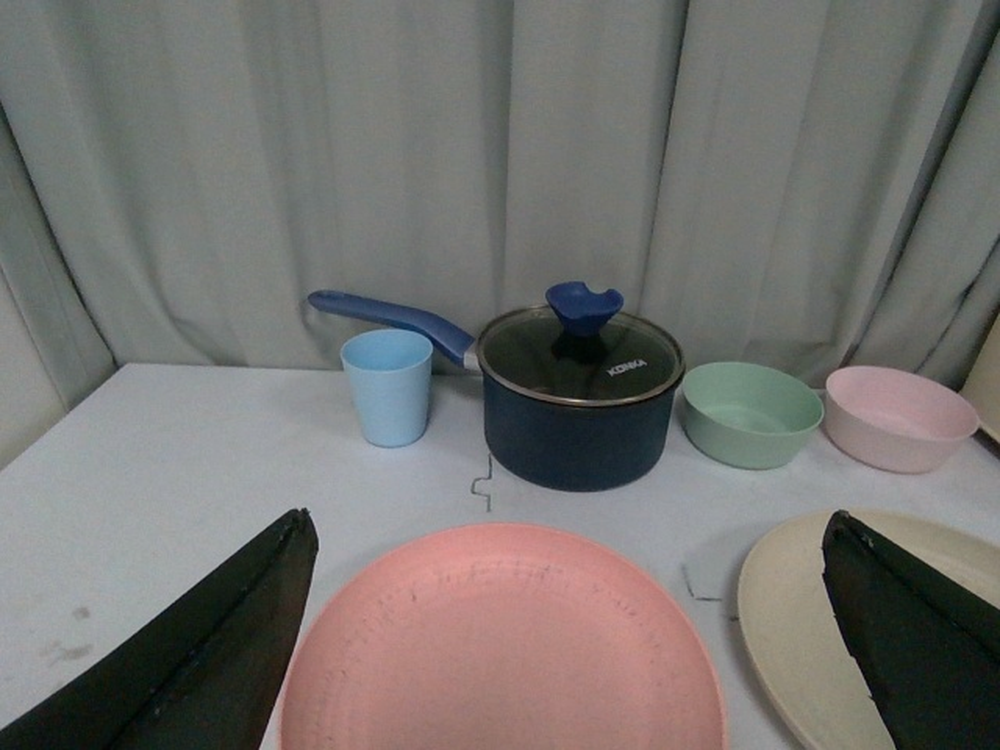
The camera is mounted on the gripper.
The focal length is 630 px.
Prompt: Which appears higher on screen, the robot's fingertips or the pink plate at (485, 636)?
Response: the robot's fingertips

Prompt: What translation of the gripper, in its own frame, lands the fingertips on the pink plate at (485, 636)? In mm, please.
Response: left by 18 millimeters; down by 256 millimeters; forward by 176 millimeters

